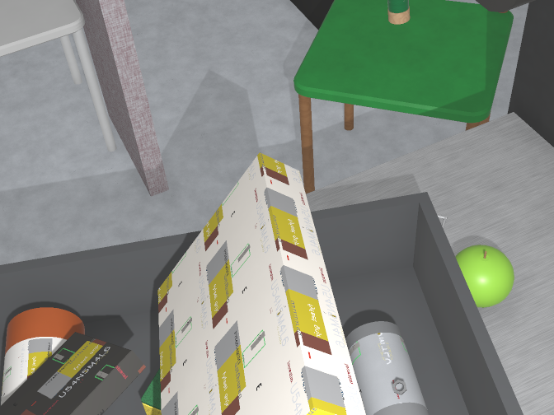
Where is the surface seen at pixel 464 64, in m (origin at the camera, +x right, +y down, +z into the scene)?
(0.421, -0.322, 1.780)

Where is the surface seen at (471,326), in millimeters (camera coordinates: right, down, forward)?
(193, 118, 783)

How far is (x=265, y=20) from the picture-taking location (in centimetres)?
276.6

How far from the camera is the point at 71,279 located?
0.895 metres

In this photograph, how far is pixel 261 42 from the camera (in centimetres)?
268.0

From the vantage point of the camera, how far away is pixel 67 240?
2.117m

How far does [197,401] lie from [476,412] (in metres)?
0.314

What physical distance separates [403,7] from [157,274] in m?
0.505

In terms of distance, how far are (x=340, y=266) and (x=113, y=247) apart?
0.276 m

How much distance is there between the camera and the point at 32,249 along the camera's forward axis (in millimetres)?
2102

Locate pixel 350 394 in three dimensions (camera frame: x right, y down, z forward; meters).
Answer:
(0.052, 0.132, 0.558)

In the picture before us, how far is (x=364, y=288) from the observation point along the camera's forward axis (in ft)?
3.176

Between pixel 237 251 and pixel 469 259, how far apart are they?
12.72 inches

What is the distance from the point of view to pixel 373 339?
0.843m

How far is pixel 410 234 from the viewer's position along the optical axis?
0.941 meters

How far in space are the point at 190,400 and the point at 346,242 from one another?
32.1 cm

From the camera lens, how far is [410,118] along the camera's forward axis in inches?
92.89

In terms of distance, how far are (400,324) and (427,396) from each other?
98 millimetres
